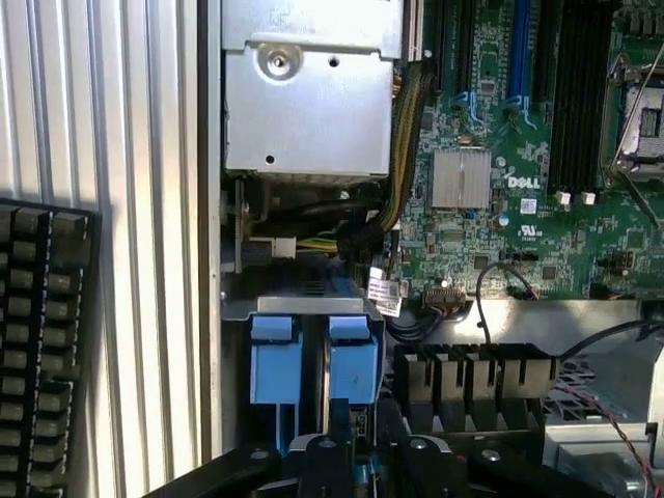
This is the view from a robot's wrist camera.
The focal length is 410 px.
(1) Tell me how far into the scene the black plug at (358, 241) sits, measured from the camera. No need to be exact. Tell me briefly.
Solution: Looks like 238 mm.
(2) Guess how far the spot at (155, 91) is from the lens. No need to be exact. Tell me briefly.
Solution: 299 mm from the camera.
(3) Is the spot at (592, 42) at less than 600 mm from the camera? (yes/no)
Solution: Yes
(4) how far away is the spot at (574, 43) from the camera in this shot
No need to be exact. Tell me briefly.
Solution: Estimated at 300 mm.
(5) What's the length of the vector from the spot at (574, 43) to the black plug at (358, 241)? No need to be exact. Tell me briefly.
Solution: Estimated: 231 mm.
